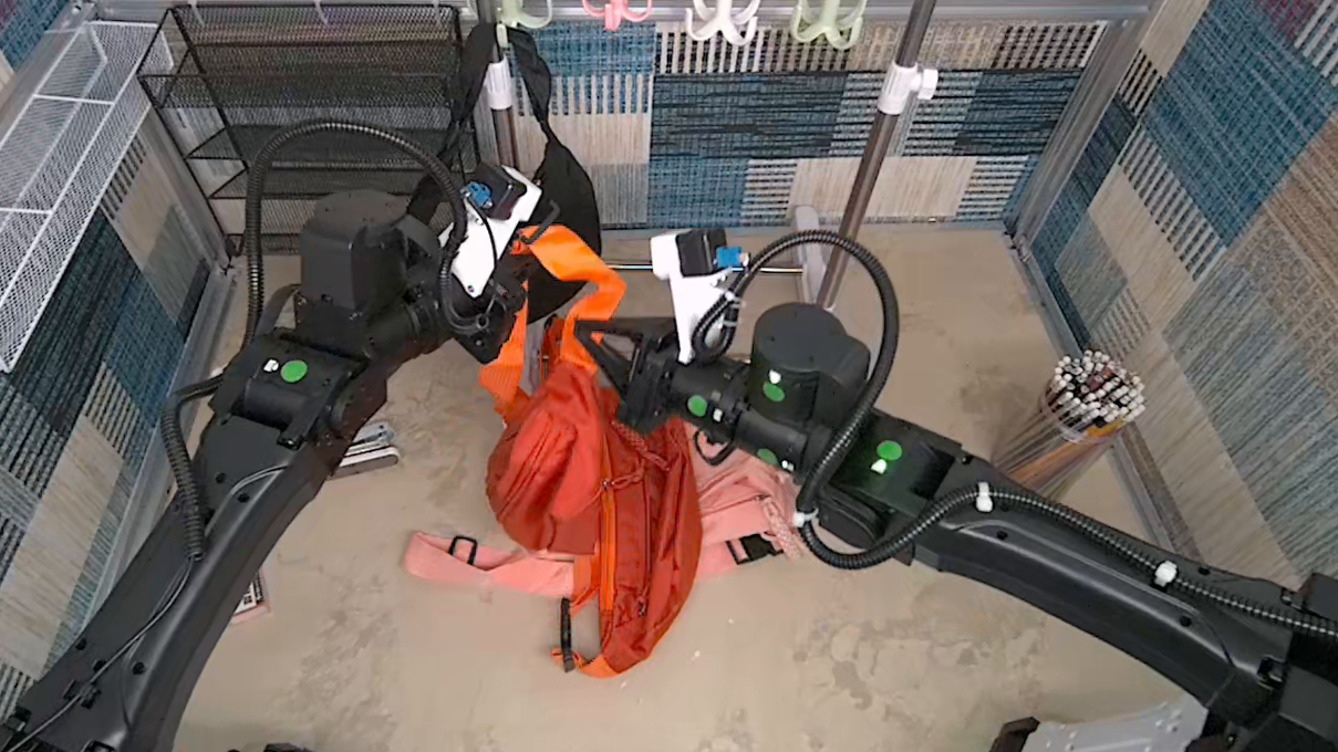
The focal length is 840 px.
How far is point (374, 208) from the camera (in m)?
0.535
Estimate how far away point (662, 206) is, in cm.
123.3
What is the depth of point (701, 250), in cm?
57.4
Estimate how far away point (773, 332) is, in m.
0.522
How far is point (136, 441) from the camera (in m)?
1.046
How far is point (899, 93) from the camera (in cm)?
80.8
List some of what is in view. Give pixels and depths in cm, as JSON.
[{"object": "white wire basket", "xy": [84, 92], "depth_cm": 90.7}, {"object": "pink hook", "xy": [616, 16], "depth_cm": 76.0}]
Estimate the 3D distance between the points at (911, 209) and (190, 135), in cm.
101.9
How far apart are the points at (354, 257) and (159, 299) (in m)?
0.737
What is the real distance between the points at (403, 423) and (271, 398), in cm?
54.6
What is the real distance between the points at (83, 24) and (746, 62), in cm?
75.7
